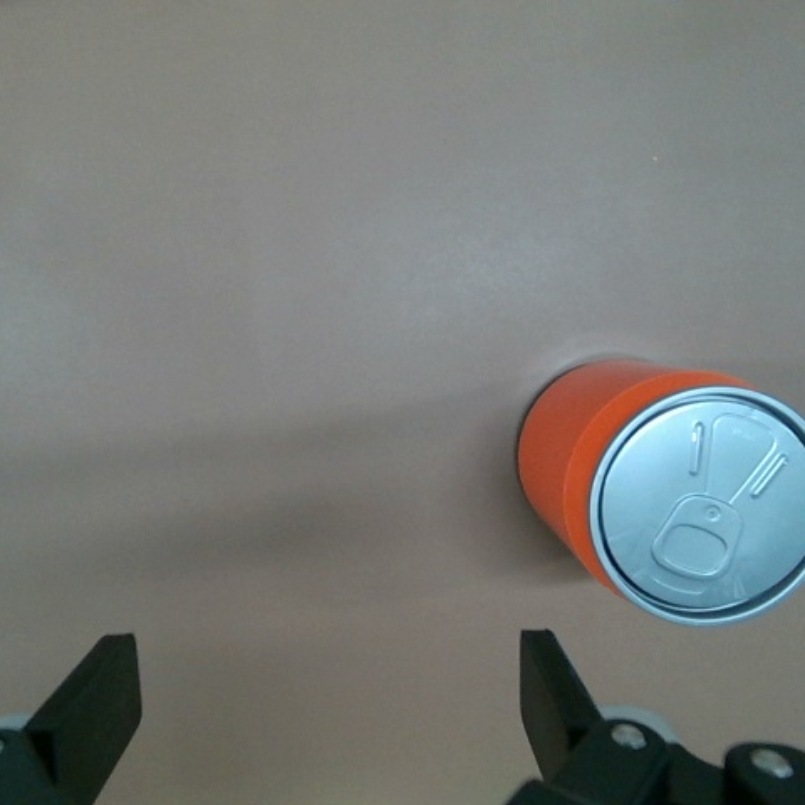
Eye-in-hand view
**Question:** How far are the gripper fingertips from the orange can?
**Answer:** I'd put it at 34.8 cm.

